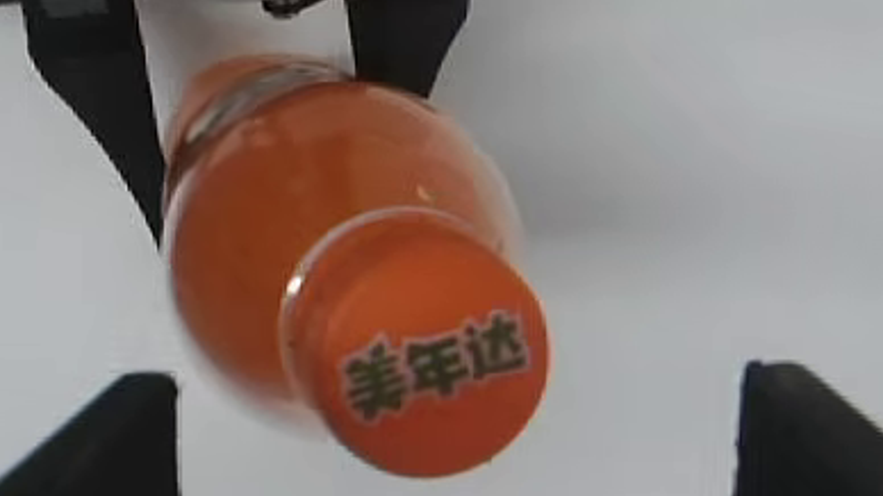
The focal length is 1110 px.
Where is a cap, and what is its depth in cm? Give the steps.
Position in the image: (428, 344)
Opposite edges: (325, 236), (502, 450)
Size in the image = sqrt((502 - 325)**2 + (450 - 236)**2) = 278 px
Real size ~ 3.4 cm
Distance from the camera = focal length * real size / size in the image = 1110 * 3.4 / 278 = 13.6 cm
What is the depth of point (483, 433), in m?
0.134
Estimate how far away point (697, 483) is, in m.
0.408
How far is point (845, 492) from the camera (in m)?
0.092
